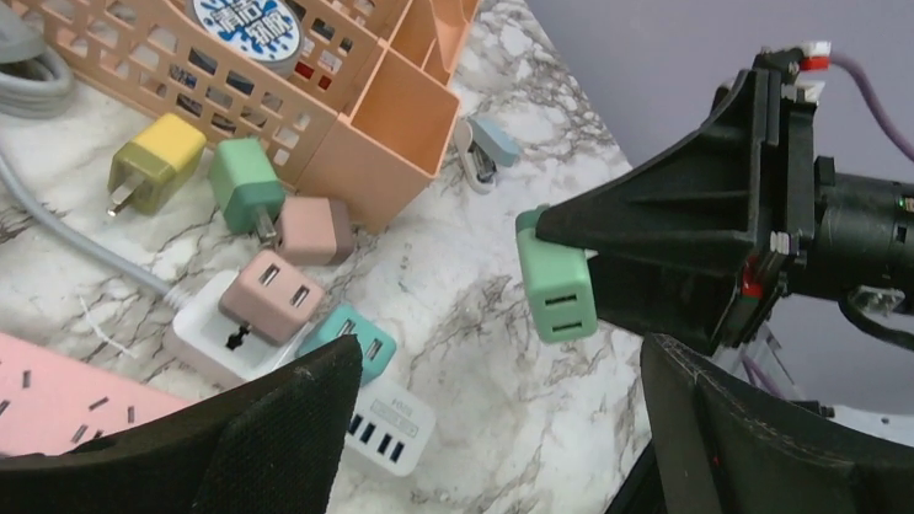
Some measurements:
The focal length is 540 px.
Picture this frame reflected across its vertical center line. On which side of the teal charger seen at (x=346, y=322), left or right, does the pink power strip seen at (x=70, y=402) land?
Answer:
Right.
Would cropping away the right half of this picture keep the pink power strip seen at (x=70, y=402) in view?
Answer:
Yes.
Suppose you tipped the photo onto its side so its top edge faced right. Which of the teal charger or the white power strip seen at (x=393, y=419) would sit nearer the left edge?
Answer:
The white power strip.
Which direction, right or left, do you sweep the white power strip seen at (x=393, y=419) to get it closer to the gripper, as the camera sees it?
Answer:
Right.
